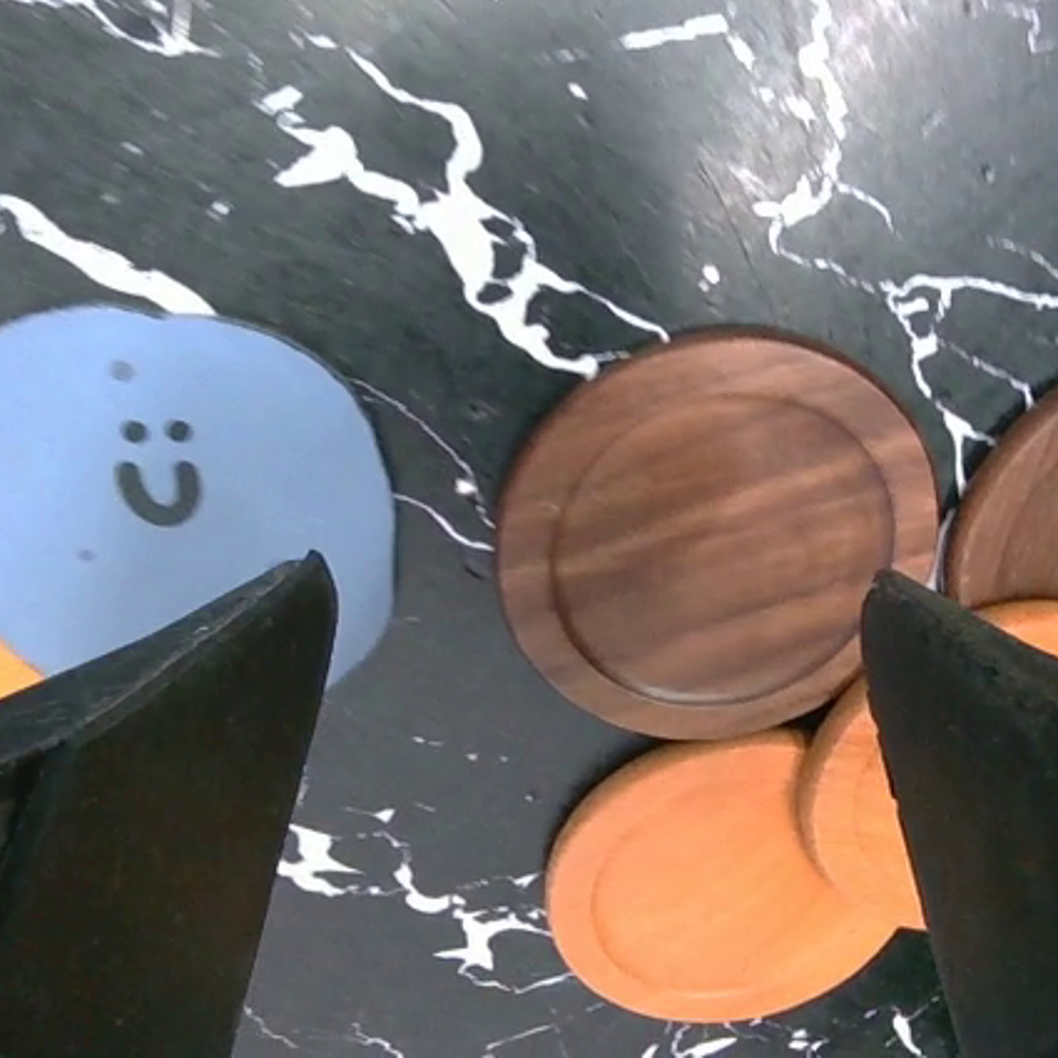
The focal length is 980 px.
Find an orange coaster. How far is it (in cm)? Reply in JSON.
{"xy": [690, 907], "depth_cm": 23.0}
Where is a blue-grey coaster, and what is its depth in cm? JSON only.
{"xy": [115, 461], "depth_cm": 17.7}
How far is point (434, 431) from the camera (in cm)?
18.3
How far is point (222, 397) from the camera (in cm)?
17.4
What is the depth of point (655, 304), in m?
0.178
